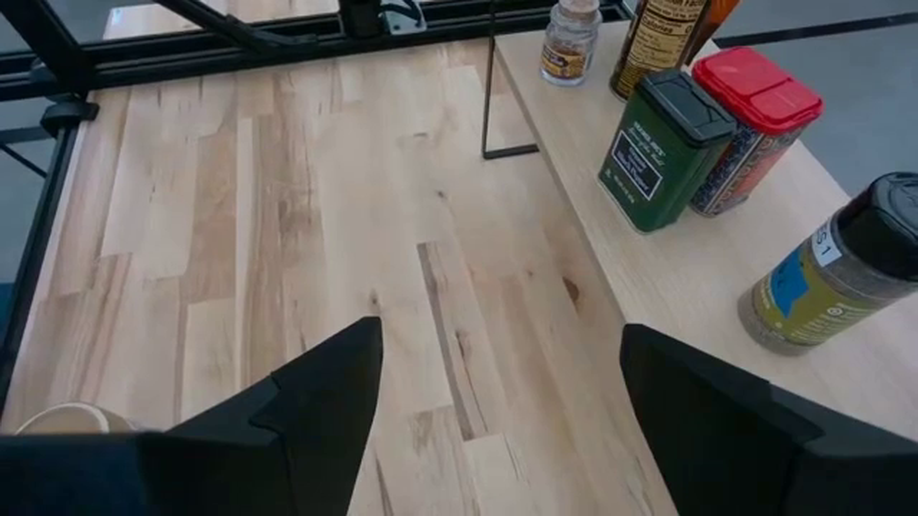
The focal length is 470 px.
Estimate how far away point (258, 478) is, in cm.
5.3
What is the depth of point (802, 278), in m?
0.227
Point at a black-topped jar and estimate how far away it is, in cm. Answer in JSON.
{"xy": [846, 274], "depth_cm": 20.5}
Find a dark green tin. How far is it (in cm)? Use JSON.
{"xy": [677, 128], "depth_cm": 24.7}
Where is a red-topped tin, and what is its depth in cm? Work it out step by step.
Pixel: (753, 88)
Edge pixels: (709, 57), (803, 125)
Size in the image = √((803 - 709)² + (125 - 57)²) = 116 px
Physical size ≈ 6.5 cm
Depth = focal length · physical size / size in the image = 470 · 6.5 / 116 = 26.3 cm
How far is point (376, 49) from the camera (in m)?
0.641
